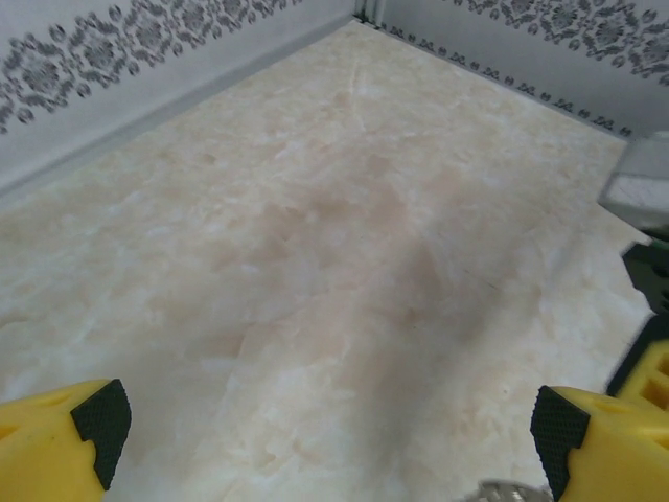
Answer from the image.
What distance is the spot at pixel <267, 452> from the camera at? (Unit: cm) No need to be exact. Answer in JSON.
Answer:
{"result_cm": 27}
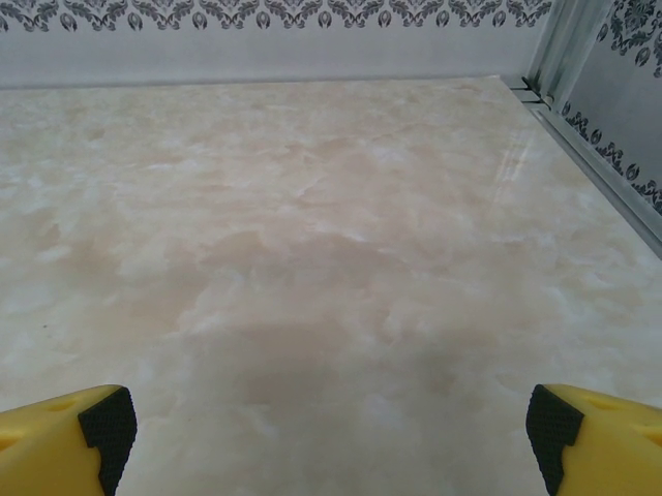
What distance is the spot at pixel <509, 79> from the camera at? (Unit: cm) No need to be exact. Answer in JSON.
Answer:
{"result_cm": 45}
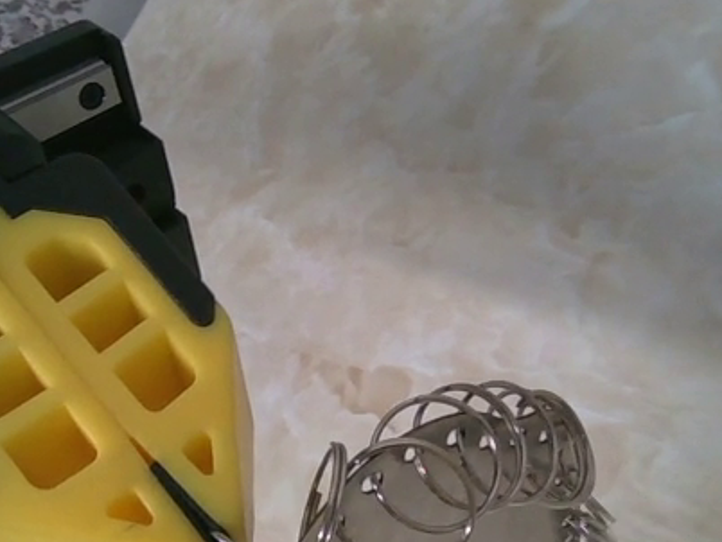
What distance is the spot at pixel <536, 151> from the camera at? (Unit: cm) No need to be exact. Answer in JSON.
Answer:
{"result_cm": 33}
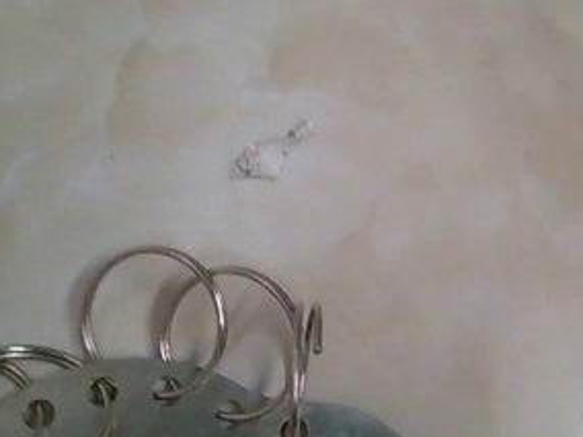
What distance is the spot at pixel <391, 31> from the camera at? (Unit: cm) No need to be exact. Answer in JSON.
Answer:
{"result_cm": 15}
